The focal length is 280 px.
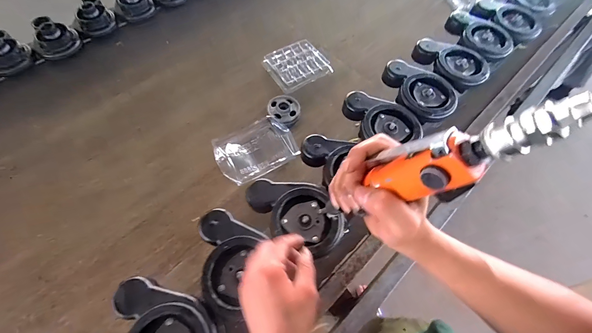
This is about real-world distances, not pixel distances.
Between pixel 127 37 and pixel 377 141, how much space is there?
39.08 inches

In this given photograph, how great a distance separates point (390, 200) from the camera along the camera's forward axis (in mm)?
230

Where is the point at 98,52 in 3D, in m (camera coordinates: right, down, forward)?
(-0.619, -0.357, 0.887)

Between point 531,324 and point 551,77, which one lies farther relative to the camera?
point 551,77

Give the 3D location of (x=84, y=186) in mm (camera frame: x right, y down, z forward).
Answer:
(-472, 45, 632)

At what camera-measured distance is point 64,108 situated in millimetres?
781

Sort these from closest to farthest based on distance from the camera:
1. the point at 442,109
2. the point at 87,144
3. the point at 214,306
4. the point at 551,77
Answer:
1. the point at 214,306
2. the point at 442,109
3. the point at 87,144
4. the point at 551,77

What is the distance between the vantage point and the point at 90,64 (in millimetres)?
863

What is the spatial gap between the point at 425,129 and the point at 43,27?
45.32 inches

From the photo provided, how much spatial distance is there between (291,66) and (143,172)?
50.4 cm

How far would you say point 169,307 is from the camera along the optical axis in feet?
1.26

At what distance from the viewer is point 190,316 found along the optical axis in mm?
380

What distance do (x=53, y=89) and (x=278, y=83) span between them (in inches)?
25.37

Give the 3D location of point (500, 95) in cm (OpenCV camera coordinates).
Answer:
(60.2, -20.9, 83.5)

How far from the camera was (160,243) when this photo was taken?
0.61 metres

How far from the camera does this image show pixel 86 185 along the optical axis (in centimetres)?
63.4

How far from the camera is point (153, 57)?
0.89m

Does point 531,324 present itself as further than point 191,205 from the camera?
No

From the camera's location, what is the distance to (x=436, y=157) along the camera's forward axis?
19.8cm

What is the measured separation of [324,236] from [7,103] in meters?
0.95

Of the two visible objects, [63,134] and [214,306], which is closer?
[214,306]

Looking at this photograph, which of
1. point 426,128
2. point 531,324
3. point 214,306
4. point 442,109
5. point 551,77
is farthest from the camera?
point 551,77

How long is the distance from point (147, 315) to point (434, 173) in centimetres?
39.2
